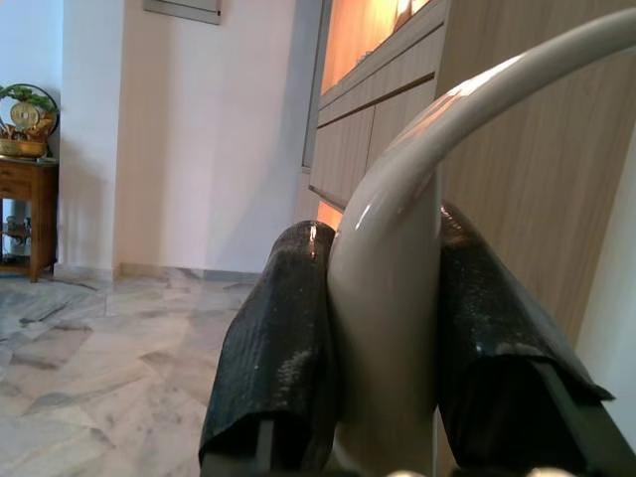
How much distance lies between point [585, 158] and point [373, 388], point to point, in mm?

933

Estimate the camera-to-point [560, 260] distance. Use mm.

830

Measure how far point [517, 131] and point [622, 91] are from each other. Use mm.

245

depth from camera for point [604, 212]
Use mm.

821

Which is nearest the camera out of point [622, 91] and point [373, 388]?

point [373, 388]

